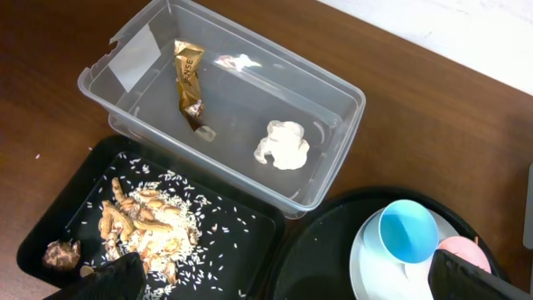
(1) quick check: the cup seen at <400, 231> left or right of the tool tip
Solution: right
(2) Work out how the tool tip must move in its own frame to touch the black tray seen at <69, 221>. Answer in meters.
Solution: left: 0.29 m, down: 0.16 m, forward: 0.23 m
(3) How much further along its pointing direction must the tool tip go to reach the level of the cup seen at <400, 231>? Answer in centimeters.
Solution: 24 cm
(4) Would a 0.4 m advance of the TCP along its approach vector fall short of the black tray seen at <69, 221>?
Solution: no
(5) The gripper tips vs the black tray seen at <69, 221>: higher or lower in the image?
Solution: lower
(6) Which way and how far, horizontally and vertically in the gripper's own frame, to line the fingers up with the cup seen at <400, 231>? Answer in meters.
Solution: right: 0.15 m, down: 0.18 m
